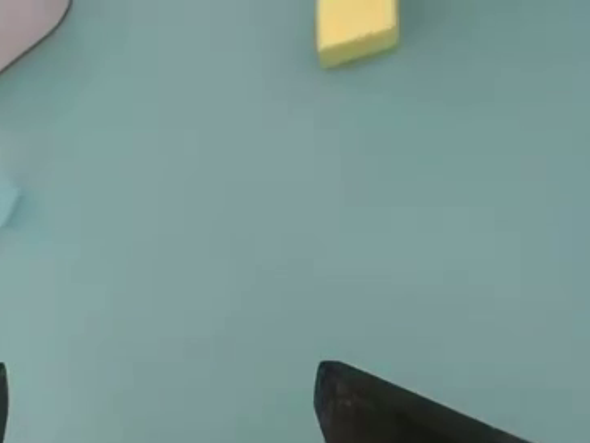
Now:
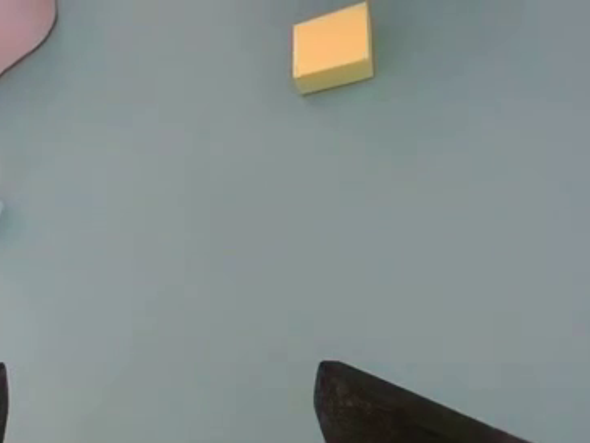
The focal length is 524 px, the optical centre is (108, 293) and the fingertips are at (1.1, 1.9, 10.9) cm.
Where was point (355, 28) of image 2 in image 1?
out of view
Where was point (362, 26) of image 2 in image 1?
out of view
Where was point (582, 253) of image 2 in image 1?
out of view
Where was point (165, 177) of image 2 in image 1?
[184, 156]
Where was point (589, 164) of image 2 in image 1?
out of view
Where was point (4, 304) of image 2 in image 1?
[21, 288]
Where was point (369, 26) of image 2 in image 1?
out of view
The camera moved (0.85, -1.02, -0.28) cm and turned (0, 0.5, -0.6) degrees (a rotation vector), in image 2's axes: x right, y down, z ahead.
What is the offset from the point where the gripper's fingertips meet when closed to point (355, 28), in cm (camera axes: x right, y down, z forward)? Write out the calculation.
Same point in image 1: out of view, so can't triangulate
Depth by eye: about 21.8 cm
Right of the camera: about 10.4 cm
Down from the camera: about -11.2 cm
Offset = (right, down, depth) - fingertips = (10.4, -11.2, 21.8) - (1.1, 1.9, 10.9) = (9.3, -13.1, 10.9) cm
Between the fingers? no
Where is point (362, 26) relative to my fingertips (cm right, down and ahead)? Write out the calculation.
Same point in image 1: out of view, so can't triangulate
Depth by eye: about 21.7 cm
Right of the camera: about 10.7 cm
Down from the camera: about -11.2 cm
Offset = (right, down, depth) - fingertips = (10.7, -11.2, 21.7) - (1.1, 1.9, 10.9) = (9.6, -13.1, 10.8) cm
Between the fingers? no
